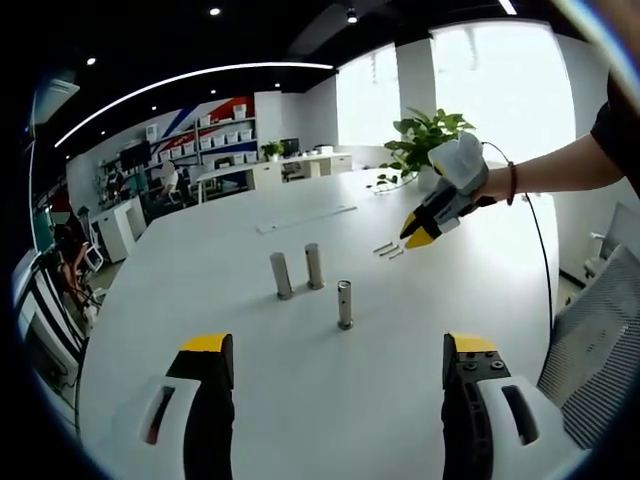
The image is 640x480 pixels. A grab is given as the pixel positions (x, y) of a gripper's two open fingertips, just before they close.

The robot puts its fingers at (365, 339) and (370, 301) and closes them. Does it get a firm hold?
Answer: No

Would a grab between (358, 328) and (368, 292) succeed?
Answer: No

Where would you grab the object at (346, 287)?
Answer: [[323, 303], [366, 308]]

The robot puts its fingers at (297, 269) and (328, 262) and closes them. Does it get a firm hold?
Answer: Yes

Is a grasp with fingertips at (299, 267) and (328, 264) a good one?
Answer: Yes

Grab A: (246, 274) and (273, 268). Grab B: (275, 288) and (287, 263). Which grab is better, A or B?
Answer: B

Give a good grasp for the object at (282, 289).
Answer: [[266, 278], [295, 272]]

